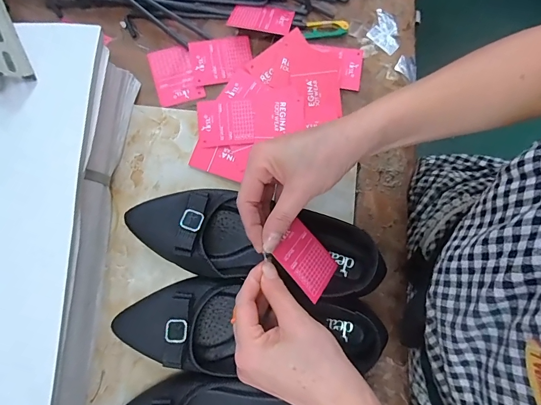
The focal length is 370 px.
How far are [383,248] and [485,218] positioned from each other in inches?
5.46

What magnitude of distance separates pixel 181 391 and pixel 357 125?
0.288m

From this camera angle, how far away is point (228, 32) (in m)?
0.451

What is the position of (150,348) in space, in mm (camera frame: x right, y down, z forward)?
(-114, 139, 349)

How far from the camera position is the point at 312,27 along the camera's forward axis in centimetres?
44.8

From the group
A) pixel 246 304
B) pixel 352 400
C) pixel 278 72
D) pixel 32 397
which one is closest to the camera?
pixel 352 400

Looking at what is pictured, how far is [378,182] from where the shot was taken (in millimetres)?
420

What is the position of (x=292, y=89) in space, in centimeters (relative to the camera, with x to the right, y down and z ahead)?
(2.5, -13.0, 42.2)

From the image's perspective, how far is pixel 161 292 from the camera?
0.361 meters

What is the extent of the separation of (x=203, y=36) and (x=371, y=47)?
0.205 meters

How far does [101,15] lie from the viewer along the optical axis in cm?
46.6

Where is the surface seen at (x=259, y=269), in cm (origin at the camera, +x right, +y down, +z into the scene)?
(-1.0, 5.7, 31.1)

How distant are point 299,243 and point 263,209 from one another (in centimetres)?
4.5

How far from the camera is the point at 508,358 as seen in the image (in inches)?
8.77

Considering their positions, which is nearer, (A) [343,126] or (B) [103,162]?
(A) [343,126]

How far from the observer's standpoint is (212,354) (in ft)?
1.211

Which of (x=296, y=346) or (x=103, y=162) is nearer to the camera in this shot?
(x=296, y=346)

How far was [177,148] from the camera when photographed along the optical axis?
41.5 centimetres

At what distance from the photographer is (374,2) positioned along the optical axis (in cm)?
45.9

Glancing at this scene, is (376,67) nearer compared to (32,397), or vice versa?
(376,67)

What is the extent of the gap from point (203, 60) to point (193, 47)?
21 mm

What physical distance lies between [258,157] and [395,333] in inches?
9.54

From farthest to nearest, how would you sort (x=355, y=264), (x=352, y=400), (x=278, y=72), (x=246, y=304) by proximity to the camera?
1. (x=278, y=72)
2. (x=355, y=264)
3. (x=246, y=304)
4. (x=352, y=400)
